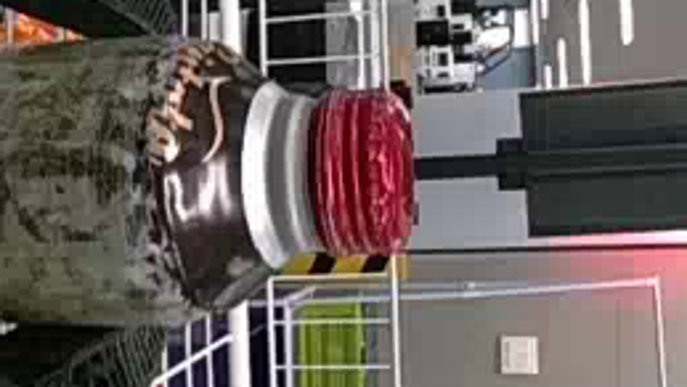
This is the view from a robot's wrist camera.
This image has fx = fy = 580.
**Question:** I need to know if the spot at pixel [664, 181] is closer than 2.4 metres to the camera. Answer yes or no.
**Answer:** Yes.

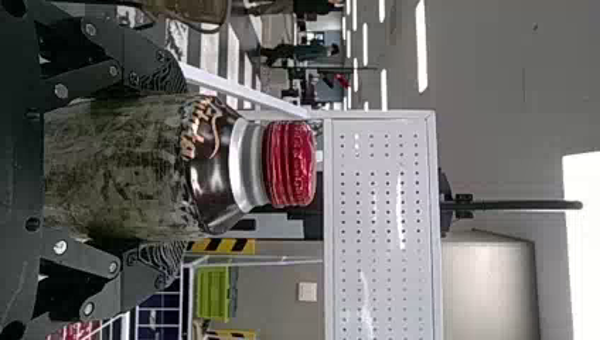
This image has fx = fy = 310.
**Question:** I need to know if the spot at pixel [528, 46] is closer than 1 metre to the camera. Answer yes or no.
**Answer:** No.

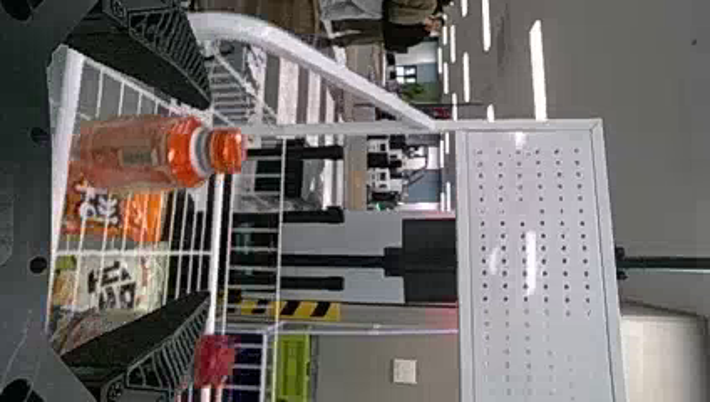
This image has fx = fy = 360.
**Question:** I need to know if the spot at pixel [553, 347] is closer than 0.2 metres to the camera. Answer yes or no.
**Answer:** No.

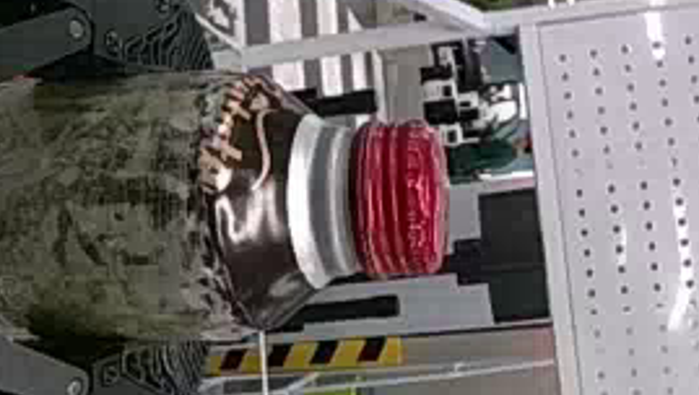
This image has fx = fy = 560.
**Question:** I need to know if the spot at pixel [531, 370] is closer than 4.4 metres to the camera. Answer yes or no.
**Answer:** Yes.

